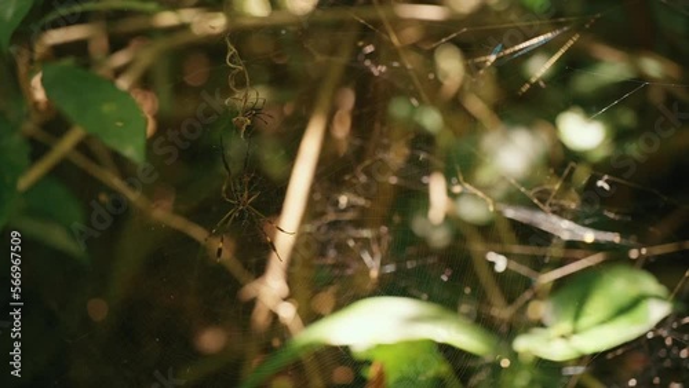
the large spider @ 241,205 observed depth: 99.7cm
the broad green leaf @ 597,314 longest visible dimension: 12.3cm
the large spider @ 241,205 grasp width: 4.7cm
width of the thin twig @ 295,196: 1.7cm
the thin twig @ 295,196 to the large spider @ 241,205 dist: 4.7cm
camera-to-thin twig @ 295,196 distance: 101.8cm
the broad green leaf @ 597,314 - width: 6.1cm
